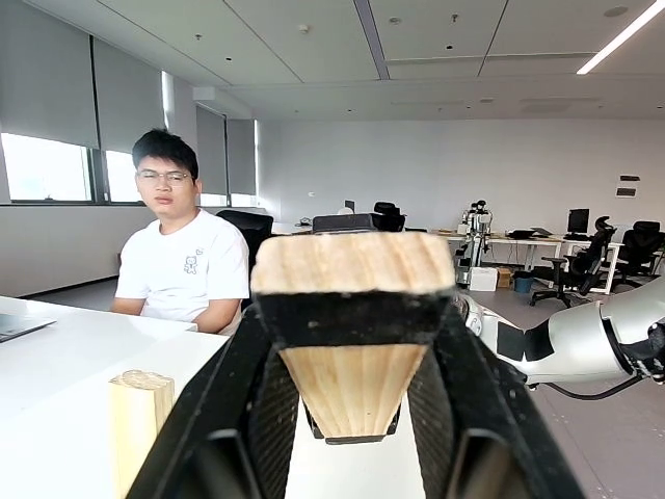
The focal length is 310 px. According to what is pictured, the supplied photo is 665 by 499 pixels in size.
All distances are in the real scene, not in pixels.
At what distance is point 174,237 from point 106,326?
1.123ft

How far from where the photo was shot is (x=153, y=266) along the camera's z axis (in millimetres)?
1061

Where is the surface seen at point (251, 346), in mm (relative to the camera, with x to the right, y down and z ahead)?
(-19, 16, 65)

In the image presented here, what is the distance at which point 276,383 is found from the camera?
0.215 ft

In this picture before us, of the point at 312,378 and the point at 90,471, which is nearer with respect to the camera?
the point at 312,378

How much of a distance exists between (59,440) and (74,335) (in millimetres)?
426

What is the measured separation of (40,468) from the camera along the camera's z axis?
0.397m

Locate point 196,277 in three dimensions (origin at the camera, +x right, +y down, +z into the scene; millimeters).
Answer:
(-491, 22, 1054)

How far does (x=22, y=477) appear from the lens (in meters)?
0.380

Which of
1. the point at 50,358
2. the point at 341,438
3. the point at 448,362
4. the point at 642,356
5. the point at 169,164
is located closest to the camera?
the point at 448,362

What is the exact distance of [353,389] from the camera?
0.075 metres

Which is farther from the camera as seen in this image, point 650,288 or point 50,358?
point 50,358

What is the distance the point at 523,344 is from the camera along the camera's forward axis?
0.341 m

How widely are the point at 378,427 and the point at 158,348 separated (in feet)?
2.564

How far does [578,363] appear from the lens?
1.003 ft

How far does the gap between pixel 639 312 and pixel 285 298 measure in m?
0.351

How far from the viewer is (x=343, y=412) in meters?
0.089

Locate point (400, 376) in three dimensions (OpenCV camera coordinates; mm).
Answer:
(12, 23, 68)

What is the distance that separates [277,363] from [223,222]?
1147 millimetres

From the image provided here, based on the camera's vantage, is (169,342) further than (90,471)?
Yes

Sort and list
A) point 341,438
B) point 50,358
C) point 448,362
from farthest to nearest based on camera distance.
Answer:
point 50,358 → point 341,438 → point 448,362

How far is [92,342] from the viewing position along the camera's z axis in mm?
747
